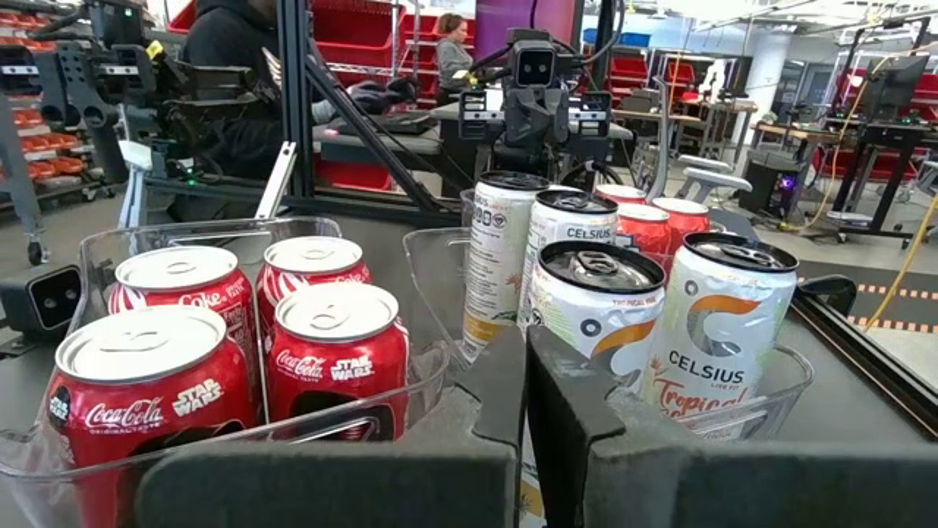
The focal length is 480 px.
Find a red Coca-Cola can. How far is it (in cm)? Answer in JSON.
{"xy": [308, 261], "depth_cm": 26.3}
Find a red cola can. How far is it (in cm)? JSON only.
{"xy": [186, 276], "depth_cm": 22.9}
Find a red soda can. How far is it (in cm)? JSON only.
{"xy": [689, 220], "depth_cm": 44.1}
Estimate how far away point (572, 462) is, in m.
0.069
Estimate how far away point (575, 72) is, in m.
0.620
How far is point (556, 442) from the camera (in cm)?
7.6
